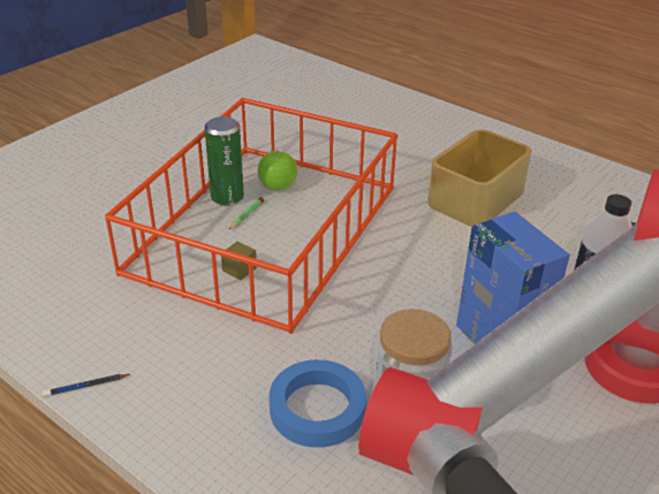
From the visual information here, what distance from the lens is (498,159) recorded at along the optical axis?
4.275 feet

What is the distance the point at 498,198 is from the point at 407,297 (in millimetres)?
245

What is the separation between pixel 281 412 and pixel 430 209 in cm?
48.5

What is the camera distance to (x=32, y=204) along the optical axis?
1245 mm

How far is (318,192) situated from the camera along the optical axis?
128.3 cm

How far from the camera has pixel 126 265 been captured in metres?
1.117

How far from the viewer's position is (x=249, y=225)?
121.1 cm

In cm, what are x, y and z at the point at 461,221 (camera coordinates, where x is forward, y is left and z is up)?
(122.4, -20.3, 3.9)

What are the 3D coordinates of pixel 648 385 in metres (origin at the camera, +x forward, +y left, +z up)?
(0.923, -0.368, -0.160)

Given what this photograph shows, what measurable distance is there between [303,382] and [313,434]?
92 mm

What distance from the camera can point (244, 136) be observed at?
4.448 ft

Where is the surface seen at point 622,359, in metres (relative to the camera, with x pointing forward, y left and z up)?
(0.949, -0.348, -0.134)

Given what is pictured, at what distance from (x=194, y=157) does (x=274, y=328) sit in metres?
0.451

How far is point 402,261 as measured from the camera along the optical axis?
1146 mm

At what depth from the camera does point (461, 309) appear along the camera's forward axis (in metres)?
1.018

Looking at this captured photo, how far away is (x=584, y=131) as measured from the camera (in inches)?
110.22

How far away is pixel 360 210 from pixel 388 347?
0.353 meters
